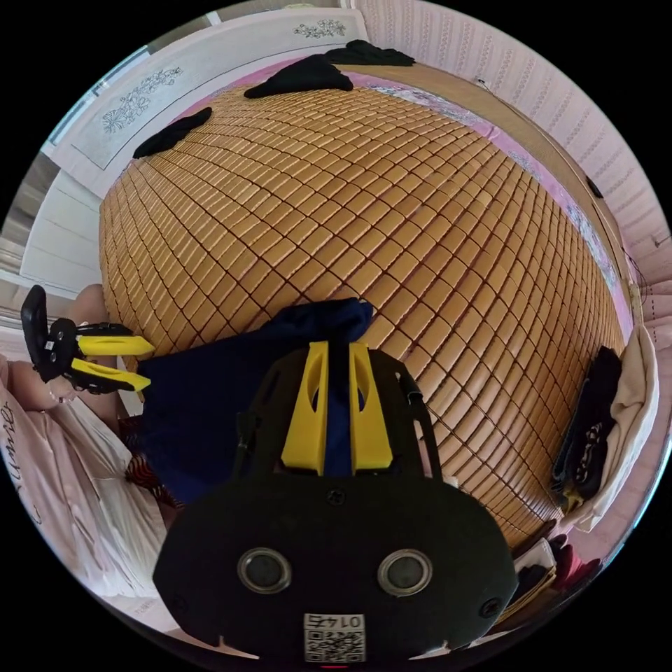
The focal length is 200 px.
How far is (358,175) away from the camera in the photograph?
210mm

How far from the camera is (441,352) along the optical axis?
0.181m

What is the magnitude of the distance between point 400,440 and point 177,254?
1.081ft

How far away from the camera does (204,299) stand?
7.92 inches

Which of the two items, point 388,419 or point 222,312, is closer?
point 388,419

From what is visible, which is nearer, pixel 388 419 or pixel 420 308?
pixel 388 419

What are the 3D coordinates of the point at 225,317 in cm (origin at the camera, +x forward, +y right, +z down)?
(19.7, -11.9, -2.5)

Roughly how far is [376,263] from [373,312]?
0.054 metres

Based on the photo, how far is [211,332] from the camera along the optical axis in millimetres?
197

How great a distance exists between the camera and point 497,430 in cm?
16.7

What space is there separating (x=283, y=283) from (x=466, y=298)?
0.199m

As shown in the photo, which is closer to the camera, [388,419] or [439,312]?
[388,419]

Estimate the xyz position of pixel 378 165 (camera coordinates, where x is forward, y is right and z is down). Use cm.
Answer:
(20.8, 6.3, -24.7)

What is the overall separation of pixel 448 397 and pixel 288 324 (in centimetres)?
17.6

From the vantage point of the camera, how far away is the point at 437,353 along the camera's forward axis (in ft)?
0.595

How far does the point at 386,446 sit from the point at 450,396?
6.09 inches

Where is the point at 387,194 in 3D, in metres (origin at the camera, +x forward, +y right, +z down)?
(0.203, 0.068, -0.184)

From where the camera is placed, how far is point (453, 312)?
0.184 m

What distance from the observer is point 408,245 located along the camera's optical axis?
0.195 m

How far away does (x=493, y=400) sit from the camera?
172mm

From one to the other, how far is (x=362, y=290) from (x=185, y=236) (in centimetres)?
26.5
